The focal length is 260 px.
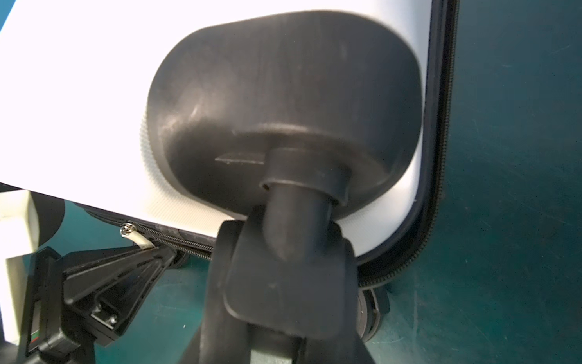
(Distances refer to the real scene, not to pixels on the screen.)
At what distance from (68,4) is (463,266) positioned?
33.7 centimetres

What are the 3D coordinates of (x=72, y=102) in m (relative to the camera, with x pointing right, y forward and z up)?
(-0.116, 0.129, 0.040)

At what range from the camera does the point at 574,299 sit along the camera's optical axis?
19.6 cm

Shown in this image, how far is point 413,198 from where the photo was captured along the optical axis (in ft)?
0.327

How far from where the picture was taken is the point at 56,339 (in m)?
0.150

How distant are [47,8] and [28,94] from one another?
0.222ft

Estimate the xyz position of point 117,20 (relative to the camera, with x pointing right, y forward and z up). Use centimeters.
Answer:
(-9.6, 13.6, 8.3)

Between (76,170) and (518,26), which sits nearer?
(76,170)

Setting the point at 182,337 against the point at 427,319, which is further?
the point at 182,337

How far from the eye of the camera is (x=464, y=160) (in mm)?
244

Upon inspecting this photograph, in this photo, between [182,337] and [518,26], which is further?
[182,337]

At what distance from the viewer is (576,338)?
191 mm

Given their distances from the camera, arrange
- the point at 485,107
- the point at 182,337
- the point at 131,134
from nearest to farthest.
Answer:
1. the point at 131,134
2. the point at 485,107
3. the point at 182,337

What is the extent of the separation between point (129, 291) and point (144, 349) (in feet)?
0.495

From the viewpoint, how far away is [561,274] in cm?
20.2

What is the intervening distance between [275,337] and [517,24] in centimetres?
33.2

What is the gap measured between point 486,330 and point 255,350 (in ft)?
0.702

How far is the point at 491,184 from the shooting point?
0.761ft

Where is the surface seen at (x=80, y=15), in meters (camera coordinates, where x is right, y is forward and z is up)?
(-0.131, 0.151, 0.097)

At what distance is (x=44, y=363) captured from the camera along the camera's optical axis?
0.147 meters

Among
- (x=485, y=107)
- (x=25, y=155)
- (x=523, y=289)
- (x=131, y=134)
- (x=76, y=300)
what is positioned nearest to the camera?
(x=131, y=134)

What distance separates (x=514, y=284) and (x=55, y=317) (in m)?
0.320

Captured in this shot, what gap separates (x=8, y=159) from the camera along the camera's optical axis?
0.435 feet
